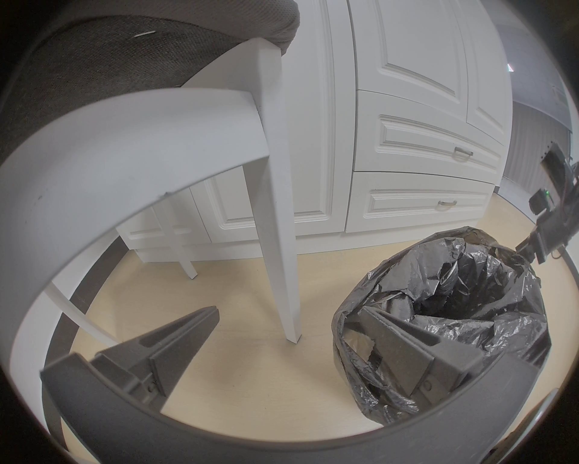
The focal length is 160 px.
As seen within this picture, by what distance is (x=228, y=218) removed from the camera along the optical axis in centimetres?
40.4

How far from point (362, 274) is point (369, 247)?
0.417 ft

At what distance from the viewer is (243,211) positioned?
0.394 metres

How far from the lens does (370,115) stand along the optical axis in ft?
0.862

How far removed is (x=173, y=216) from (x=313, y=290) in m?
0.445

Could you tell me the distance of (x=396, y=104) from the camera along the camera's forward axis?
0.790 feet

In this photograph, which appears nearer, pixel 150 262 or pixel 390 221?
pixel 390 221

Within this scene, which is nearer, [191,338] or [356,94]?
[191,338]

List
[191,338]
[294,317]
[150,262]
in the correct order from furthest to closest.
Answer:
[150,262] > [294,317] > [191,338]

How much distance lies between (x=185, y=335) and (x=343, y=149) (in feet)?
1.263

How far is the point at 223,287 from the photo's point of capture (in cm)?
42.1

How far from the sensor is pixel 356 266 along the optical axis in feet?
1.464

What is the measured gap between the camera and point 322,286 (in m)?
0.402

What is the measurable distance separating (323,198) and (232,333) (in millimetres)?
392

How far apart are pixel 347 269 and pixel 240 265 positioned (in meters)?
0.335

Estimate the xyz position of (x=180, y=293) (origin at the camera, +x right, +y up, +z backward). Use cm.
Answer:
(-33.2, -18.7, -40.0)

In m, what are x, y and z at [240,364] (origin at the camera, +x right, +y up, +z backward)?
(-0.099, -0.272, -0.253)

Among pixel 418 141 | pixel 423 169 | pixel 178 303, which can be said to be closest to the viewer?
pixel 418 141

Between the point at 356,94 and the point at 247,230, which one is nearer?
the point at 356,94

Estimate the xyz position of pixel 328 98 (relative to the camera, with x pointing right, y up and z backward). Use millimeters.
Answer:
(80, 268, -247)

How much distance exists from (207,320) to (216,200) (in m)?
0.346

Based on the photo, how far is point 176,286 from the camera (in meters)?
0.422

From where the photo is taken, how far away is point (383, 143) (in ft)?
0.983
